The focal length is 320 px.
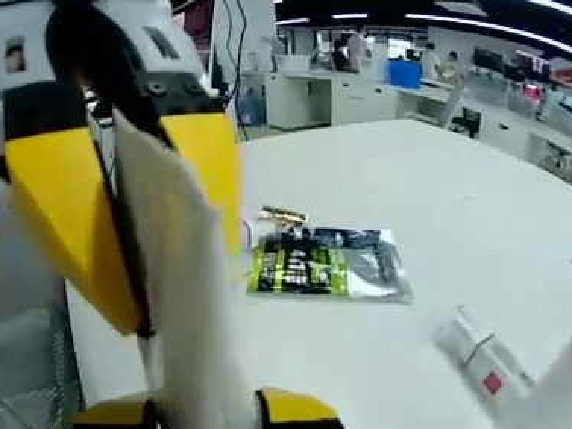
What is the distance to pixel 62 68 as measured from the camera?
0.235 feet

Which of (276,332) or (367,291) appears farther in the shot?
(367,291)

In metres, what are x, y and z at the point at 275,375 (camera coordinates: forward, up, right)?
(0.208, -0.114, -0.003)

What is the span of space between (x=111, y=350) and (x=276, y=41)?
4.50 meters

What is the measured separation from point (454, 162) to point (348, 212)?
42.4 cm

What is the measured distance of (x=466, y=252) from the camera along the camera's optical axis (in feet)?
1.17

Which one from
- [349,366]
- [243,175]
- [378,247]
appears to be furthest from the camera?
[243,175]

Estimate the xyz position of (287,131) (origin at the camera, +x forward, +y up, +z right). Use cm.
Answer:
(395.6, 105.0, 5.0)

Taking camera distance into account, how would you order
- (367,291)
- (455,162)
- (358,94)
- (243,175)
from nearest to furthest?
1. (367,291)
2. (243,175)
3. (455,162)
4. (358,94)

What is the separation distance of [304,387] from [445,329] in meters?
0.14

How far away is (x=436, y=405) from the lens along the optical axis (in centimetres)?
18.2

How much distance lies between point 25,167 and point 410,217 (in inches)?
17.46

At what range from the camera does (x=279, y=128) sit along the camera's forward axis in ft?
13.20

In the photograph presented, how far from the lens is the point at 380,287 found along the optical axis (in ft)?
0.97

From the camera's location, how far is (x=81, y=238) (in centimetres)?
5.4

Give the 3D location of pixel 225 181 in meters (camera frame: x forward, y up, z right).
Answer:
(0.080, 0.009, -0.015)

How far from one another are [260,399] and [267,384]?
0.12 metres

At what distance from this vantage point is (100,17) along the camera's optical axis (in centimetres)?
9.0

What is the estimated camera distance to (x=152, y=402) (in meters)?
0.08

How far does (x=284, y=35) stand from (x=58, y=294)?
6.13 m

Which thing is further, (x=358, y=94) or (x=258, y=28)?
(x=258, y=28)

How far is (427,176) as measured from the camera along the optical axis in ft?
1.92

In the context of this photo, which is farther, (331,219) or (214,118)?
(331,219)
